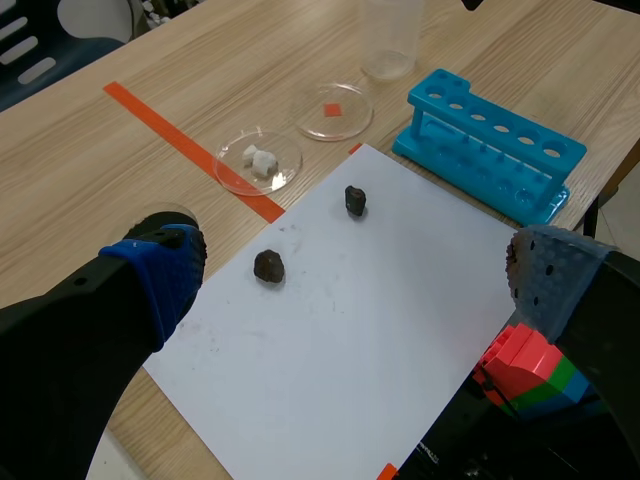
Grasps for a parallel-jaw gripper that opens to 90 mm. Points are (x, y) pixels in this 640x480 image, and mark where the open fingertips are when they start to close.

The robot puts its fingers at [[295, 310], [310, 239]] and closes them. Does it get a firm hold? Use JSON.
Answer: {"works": false, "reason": "misses"}

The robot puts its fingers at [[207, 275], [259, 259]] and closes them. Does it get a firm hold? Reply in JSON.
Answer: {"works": false, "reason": "finger_hits_object"}

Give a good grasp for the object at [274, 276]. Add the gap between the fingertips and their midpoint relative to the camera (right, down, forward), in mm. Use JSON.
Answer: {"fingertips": [[243, 279], [294, 260]], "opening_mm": 47, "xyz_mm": [-47, 20, 343]}

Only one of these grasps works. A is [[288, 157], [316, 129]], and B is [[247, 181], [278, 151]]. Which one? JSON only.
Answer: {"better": "B", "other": "misses"}

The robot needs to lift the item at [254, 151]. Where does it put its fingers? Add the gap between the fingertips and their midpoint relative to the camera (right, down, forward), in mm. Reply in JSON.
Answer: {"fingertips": [[246, 143], [274, 183]], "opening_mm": 69, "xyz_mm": [-66, -88, 413]}

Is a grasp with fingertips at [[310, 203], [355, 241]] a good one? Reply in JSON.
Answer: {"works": false, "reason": "misses"}

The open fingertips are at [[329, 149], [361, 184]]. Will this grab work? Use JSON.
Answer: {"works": false, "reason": "misses"}

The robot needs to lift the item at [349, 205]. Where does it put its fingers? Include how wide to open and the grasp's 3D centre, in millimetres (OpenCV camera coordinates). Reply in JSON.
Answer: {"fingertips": [[341, 221], [369, 193]], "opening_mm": 43, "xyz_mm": [30, -38, 371]}

